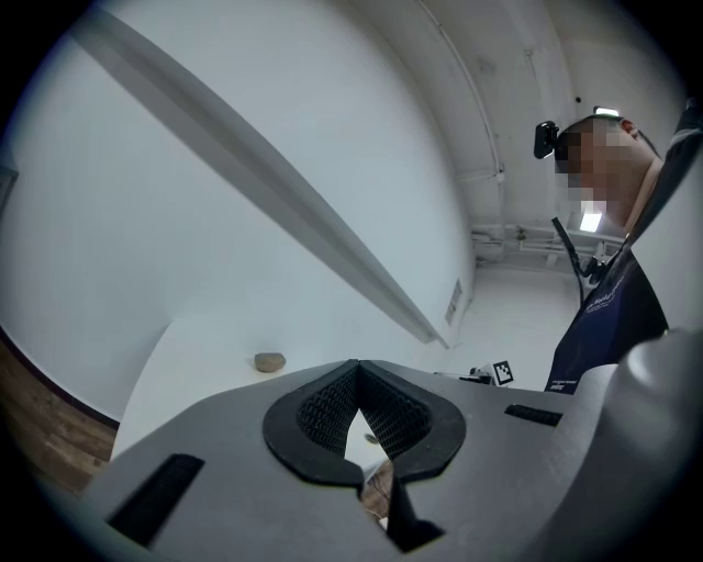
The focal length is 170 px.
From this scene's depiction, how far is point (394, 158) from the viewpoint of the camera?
911 mm

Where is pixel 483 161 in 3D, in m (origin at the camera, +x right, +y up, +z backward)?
(1.428, 1.332, -1.338)

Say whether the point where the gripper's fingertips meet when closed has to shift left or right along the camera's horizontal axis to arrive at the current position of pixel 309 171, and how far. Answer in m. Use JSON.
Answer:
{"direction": "left", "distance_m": 0.200}

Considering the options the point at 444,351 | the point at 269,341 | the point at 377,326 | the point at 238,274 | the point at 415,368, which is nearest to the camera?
the point at 238,274

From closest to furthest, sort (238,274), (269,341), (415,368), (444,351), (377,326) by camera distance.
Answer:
(238,274)
(269,341)
(377,326)
(415,368)
(444,351)

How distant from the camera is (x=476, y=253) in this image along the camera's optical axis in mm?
2621

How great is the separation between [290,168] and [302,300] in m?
0.639

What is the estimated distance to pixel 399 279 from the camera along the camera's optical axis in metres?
1.101

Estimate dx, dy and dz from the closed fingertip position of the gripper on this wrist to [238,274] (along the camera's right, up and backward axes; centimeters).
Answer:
(-52.9, 7.9, -54.1)

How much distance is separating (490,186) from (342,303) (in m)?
2.217

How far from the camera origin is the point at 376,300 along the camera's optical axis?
127.0 centimetres

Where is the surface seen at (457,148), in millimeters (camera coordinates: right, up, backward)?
(1149, 1499, -1406)

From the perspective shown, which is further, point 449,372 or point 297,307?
point 449,372

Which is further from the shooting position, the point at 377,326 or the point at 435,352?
the point at 435,352

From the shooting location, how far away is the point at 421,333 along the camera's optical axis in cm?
190.7

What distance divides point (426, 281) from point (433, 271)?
0.149 meters

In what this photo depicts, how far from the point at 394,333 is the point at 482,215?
2.106 m

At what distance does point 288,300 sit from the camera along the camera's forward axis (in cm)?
82.1

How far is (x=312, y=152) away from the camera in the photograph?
58.5 centimetres

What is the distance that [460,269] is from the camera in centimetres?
207.5

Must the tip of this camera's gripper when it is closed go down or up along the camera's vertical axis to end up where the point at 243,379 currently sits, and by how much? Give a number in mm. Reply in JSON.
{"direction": "down", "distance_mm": 366}

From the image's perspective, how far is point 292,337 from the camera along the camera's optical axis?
2.805 feet

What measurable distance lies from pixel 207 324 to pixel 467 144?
8.576ft

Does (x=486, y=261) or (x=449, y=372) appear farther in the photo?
(x=486, y=261)

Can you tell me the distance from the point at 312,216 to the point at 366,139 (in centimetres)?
52.5

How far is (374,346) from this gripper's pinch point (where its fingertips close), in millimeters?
1317

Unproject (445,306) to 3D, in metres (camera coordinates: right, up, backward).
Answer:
(1.070, -0.312, -1.835)
